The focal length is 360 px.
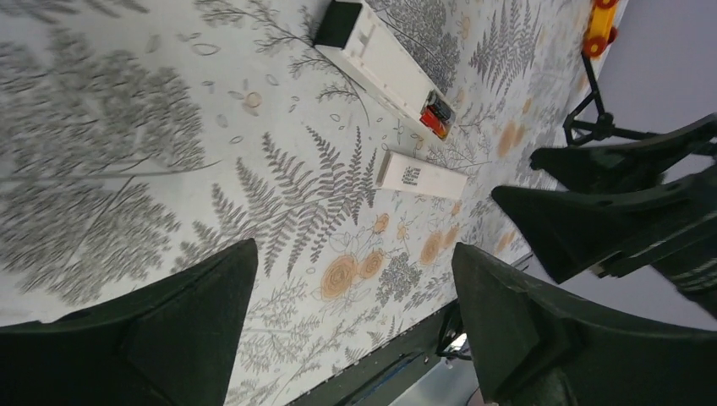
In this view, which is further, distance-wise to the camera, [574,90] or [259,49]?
[574,90]

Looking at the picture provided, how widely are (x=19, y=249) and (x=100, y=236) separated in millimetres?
25

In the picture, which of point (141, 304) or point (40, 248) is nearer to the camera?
point (141, 304)

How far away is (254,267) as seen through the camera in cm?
15.1

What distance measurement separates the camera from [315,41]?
0.191 metres

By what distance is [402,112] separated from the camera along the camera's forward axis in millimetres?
246

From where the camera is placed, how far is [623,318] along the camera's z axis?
0.076 meters

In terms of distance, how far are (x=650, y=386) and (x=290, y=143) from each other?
0.608ft

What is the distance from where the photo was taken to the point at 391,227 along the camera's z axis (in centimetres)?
32.3

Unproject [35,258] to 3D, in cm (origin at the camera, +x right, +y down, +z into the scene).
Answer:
(-12.4, 2.0, 13.8)

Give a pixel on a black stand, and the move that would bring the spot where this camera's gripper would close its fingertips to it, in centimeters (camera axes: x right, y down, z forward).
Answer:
(596, 118), offset (38.2, -16.0, 42.9)

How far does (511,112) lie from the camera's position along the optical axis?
0.434m

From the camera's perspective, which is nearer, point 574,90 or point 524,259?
point 574,90

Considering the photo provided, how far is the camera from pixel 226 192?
0.616 feet

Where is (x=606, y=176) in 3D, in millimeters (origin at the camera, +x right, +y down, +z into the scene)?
(198, -24, 289)

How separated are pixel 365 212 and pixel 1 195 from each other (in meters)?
0.207

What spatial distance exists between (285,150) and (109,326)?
0.152 metres

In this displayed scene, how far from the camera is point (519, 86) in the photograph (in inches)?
16.57
